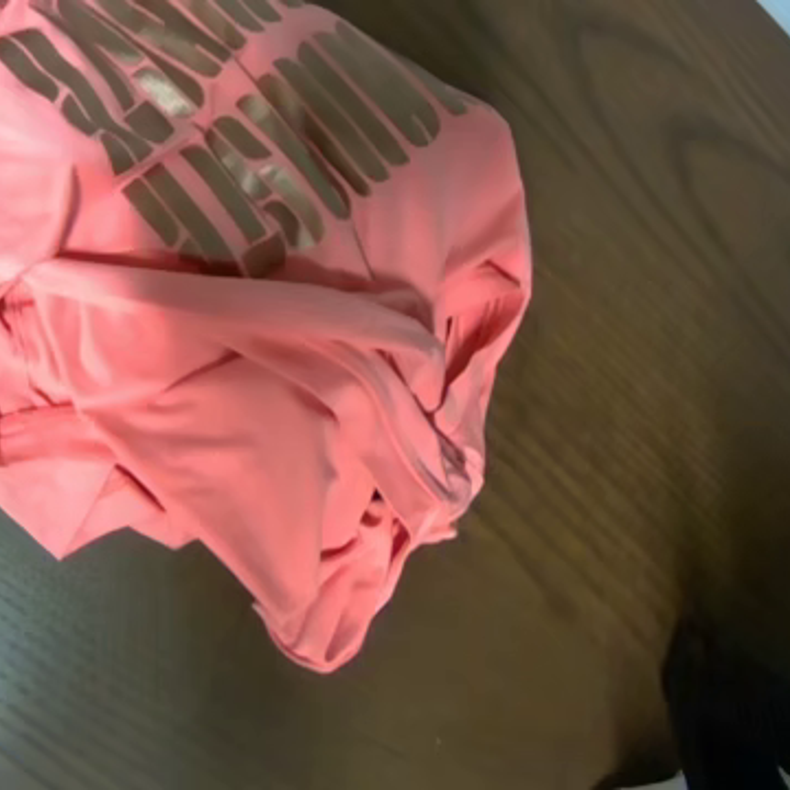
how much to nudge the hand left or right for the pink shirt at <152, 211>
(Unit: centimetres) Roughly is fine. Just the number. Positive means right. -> -6
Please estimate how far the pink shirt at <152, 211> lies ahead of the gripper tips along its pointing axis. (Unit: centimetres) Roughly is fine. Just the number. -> 20
